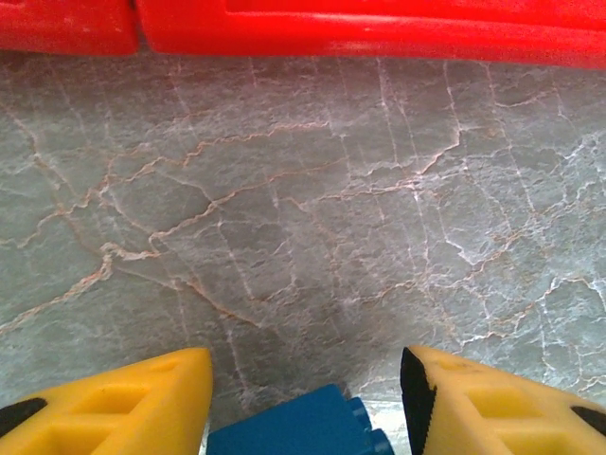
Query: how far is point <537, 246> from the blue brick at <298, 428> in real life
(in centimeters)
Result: 9.3
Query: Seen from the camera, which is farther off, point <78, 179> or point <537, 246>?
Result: point <537, 246>
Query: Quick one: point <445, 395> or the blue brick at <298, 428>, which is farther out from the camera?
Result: blue brick at <298, 428>
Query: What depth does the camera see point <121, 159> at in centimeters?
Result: 9.7
